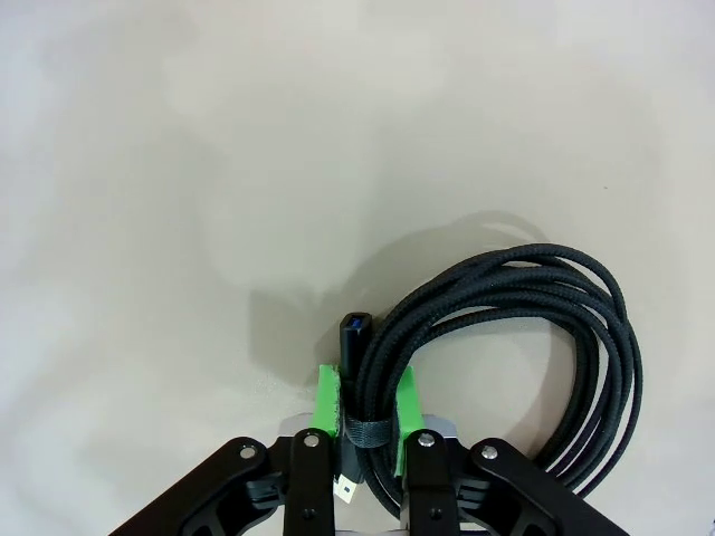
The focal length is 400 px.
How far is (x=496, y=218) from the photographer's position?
0.489 ft

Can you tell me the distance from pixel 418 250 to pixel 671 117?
0.140 meters

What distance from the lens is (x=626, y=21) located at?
130mm

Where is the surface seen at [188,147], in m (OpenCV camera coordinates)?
(-0.067, -0.050, 0.144)

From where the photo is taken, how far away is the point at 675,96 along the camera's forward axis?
13.6 centimetres

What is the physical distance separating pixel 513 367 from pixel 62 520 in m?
0.303

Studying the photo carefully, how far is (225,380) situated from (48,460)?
0.493 feet

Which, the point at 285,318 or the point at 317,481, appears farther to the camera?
the point at 285,318

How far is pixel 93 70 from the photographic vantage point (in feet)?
0.445

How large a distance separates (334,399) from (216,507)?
52mm

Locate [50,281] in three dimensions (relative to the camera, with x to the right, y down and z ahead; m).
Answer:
(-0.147, 0.003, 0.154)

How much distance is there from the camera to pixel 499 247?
15.1cm

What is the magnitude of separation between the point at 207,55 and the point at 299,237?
0.272 feet

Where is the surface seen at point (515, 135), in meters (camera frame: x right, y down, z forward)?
(0.060, -0.054, 0.143)

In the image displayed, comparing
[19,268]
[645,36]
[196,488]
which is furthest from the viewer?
[19,268]

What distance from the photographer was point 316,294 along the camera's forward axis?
0.155 meters

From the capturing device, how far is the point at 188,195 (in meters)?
0.147

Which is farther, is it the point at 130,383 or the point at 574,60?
the point at 130,383

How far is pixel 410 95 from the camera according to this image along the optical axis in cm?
14.0

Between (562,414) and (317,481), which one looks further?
(562,414)

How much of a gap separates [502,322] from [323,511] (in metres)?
0.109

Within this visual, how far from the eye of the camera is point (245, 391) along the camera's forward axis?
0.536 ft

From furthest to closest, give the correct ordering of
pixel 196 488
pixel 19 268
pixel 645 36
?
pixel 19 268, pixel 645 36, pixel 196 488
